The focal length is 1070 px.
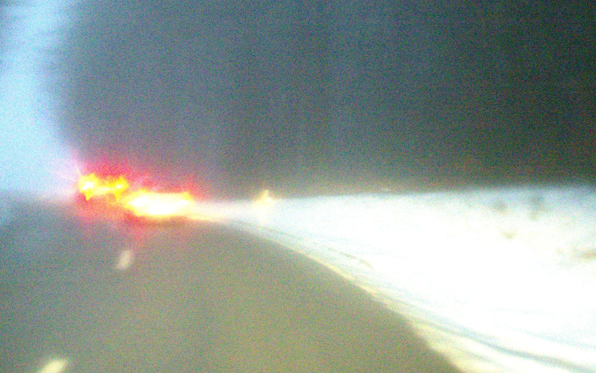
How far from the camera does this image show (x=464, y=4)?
25716mm

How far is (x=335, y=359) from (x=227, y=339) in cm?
137

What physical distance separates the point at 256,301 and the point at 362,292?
1454 millimetres

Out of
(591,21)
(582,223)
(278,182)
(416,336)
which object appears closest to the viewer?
(416,336)

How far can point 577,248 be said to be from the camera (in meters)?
14.3

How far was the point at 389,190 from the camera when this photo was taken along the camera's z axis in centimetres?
3126

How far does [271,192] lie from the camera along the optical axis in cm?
3005

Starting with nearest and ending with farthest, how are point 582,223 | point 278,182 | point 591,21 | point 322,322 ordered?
1. point 322,322
2. point 582,223
3. point 591,21
4. point 278,182

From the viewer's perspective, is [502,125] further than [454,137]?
No

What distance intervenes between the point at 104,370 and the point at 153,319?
2.75m

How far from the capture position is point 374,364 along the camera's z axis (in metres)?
8.25

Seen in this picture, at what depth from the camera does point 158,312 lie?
11.2m

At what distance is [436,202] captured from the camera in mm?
23410

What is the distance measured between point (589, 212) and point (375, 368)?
28.2ft

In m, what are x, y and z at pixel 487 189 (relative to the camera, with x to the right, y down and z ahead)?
(4.03, 0.05, 22.75)

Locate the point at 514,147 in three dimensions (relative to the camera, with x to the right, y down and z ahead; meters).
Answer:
(4.89, -0.89, 24.07)

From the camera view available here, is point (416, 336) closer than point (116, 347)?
No

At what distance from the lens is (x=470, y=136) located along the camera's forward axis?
2540 cm

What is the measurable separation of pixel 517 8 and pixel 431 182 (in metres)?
6.93

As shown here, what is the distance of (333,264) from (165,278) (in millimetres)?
3651

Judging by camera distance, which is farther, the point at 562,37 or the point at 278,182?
the point at 278,182

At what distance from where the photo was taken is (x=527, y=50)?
1045 inches

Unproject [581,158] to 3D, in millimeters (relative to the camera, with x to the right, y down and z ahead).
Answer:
(5077, -492, 19141)
